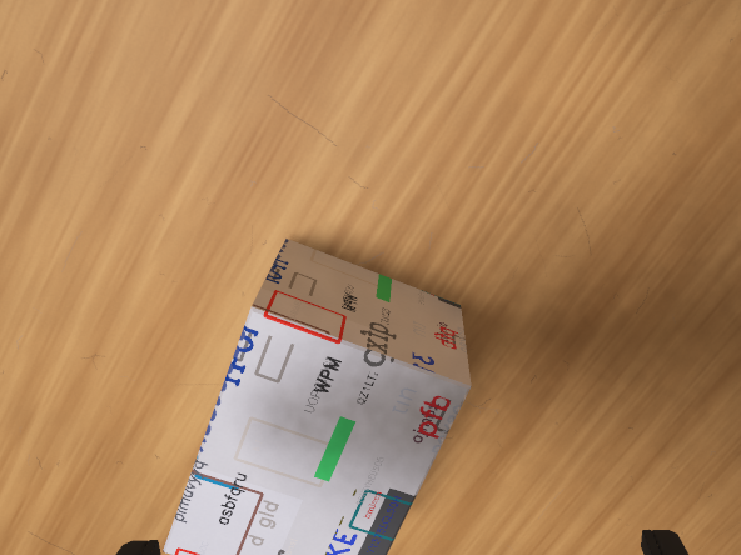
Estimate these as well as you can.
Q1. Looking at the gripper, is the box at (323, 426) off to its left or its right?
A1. left

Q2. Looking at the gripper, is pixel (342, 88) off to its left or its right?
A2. left

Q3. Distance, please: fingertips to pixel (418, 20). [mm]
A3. 148mm

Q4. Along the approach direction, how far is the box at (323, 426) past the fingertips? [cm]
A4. 5.5cm

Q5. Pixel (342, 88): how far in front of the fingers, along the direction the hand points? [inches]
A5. 4.3in

